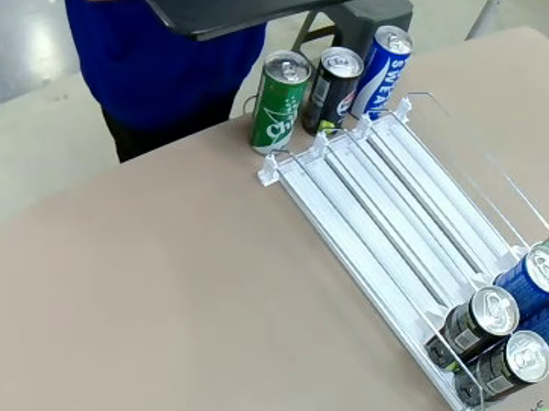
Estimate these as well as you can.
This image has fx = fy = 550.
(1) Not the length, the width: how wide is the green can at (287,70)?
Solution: 4.9 centimetres
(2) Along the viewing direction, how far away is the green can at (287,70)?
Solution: 56.3 centimetres
